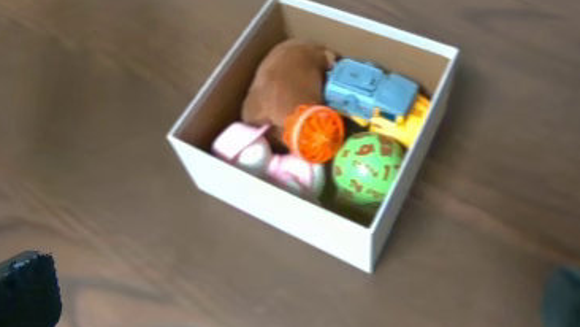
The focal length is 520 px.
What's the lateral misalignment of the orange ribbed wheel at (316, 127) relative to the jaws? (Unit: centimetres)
1.6 centimeters right
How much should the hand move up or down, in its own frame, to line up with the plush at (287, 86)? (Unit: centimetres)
10.2 centimeters down
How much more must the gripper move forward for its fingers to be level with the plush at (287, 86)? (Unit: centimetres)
Roughly 35.9 centimeters
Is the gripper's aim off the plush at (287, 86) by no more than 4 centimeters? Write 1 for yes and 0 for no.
0
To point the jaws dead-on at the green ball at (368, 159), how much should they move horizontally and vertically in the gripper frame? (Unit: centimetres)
6.0 centimeters right and 14.6 centimeters down
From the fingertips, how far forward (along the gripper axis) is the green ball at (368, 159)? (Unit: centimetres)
Roughly 30.6 centimeters
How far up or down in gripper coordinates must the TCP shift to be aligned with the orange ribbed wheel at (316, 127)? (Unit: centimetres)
12.7 centimeters down
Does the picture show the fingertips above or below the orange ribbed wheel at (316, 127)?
Below
